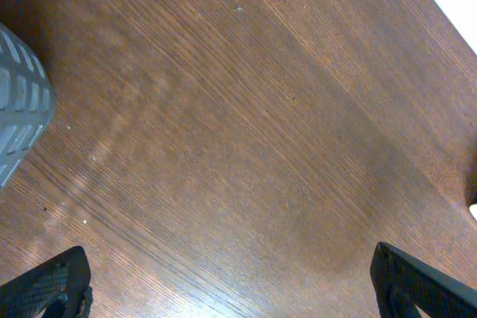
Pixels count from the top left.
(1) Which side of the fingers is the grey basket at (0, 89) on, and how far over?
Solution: Left 11.7 centimetres.
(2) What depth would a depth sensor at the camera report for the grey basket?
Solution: 14.3 centimetres.
